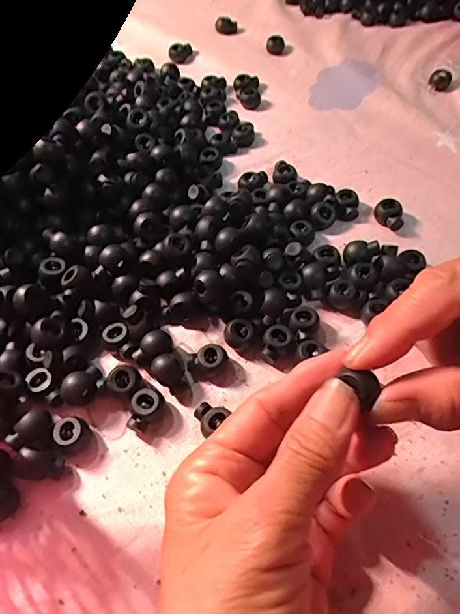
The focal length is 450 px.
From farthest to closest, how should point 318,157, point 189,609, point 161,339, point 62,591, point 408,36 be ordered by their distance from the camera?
point 408,36, point 318,157, point 161,339, point 62,591, point 189,609

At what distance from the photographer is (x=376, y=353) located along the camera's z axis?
0.542ft

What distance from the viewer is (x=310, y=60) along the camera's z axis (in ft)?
1.38

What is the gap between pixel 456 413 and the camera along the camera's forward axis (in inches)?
6.34

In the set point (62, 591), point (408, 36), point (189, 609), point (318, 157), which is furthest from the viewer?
point (408, 36)

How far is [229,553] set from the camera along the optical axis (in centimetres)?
13.6

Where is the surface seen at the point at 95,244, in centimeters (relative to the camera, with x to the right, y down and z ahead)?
(-8.4, -3.9, 27.7)

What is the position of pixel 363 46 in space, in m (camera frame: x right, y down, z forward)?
(0.128, -0.249, 0.426)

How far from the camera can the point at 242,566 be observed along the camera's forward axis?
5.18 inches

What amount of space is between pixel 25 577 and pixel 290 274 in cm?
20.2

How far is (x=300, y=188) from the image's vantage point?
0.31 metres

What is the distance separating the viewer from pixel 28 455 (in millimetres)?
211

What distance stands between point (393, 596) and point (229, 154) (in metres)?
0.30

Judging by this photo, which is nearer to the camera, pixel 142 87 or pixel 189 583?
pixel 189 583

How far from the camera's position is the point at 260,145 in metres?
0.35

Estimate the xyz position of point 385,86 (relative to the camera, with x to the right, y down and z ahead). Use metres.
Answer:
(0.136, -0.193, 0.389)

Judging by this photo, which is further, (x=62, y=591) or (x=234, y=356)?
(x=234, y=356)

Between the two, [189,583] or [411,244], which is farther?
[411,244]

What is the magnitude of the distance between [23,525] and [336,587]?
144 millimetres

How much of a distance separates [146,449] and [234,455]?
0.224 ft

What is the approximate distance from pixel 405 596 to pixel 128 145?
29.9 cm

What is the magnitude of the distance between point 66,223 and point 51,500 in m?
0.16

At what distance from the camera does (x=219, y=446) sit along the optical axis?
0.18 m
